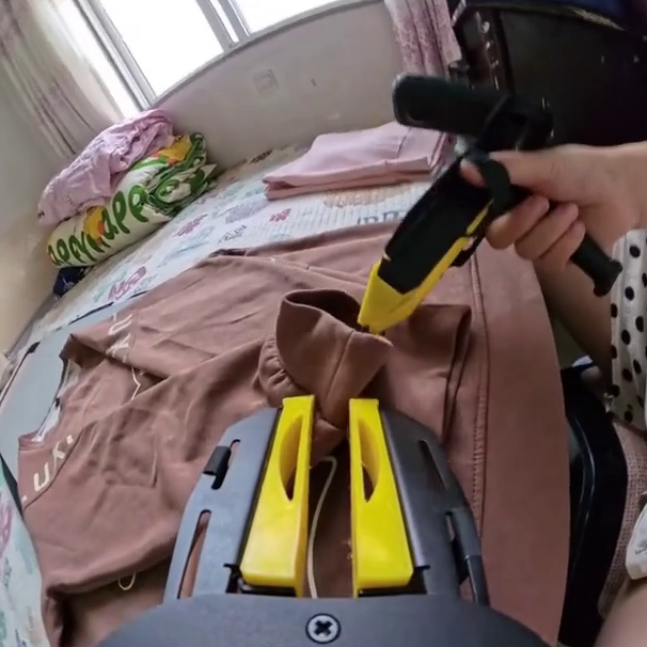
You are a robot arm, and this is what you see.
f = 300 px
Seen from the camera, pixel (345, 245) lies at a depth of 431 mm.
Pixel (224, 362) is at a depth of 305 mm.
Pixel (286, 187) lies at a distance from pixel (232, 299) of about 476 mm.
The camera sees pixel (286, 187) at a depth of 769 mm.
